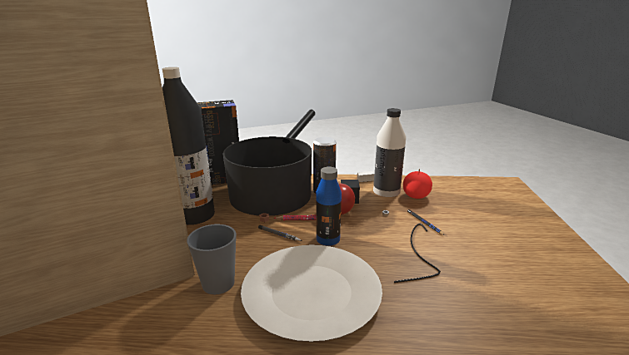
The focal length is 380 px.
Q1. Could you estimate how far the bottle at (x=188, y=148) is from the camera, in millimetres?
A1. Depth: 731mm.

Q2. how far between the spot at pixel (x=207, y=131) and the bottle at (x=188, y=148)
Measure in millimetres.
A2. That's roughly 188mm.

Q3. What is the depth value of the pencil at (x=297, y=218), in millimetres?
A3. Depth: 805mm.

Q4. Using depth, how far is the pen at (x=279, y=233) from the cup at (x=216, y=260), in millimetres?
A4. That's roughly 201mm.

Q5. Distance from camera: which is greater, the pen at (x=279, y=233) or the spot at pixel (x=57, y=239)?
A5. The pen at (x=279, y=233), it's more distant.

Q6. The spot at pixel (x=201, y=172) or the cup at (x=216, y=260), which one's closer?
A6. The cup at (x=216, y=260) is closer.

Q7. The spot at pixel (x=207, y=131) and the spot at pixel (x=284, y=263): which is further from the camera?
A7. The spot at pixel (x=207, y=131) lies farther out.

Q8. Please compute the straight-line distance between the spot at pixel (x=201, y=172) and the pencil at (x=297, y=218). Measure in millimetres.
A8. 217mm

